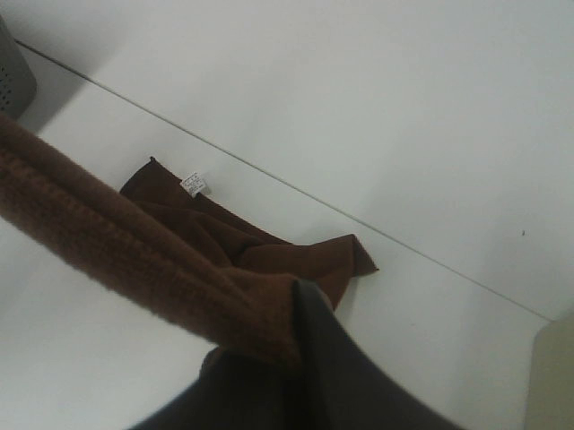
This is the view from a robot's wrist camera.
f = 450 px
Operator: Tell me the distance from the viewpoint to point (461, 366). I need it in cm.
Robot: 49.0 centimeters.
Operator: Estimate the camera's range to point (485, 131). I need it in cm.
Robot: About 61.4 centimeters from the camera.
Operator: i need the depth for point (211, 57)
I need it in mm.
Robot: About 647 millimeters.
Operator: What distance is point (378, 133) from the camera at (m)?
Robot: It's 0.605 meters away.
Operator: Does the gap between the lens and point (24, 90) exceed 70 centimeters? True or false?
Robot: false
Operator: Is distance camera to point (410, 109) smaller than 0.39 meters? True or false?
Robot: false
